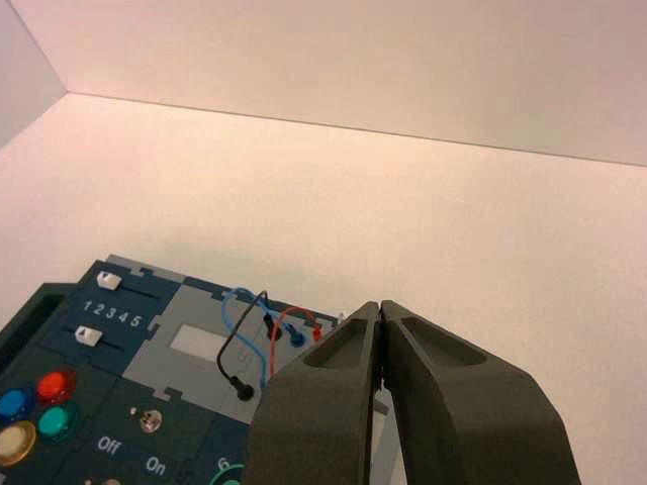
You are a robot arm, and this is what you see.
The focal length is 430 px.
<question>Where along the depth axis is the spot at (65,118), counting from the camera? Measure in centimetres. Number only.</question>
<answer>80.8</answer>
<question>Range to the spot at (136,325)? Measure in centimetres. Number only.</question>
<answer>41.5</answer>
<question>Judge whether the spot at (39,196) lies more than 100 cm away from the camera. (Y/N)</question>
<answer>N</answer>
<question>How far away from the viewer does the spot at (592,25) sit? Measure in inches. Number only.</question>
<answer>17.7</answer>
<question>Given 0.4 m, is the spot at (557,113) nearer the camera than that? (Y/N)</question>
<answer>N</answer>
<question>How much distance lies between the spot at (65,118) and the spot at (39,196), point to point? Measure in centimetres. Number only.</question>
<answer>20.0</answer>
